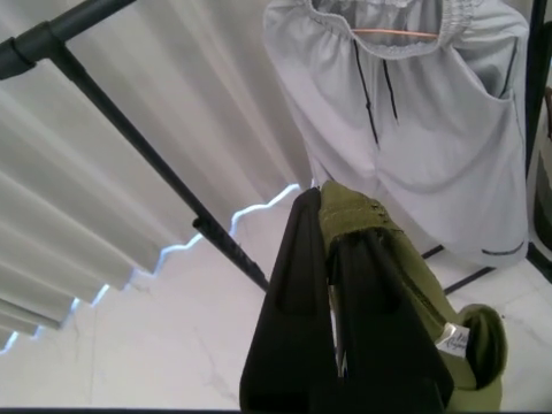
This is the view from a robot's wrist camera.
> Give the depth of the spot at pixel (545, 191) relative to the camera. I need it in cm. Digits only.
97.7
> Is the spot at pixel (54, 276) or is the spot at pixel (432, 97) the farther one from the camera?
spot at pixel (54, 276)
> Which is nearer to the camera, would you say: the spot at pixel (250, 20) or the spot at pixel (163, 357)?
spot at pixel (250, 20)
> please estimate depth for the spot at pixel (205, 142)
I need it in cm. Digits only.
136.7
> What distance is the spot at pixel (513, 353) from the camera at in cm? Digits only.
100.3
